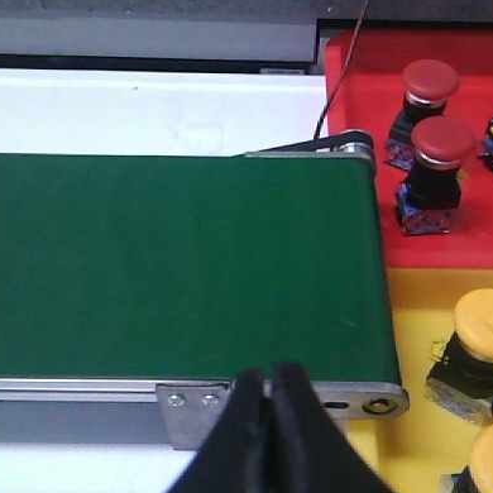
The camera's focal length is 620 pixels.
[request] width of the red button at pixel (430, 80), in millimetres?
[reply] 35 mm
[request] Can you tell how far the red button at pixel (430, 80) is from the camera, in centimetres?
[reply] 41.2 cm
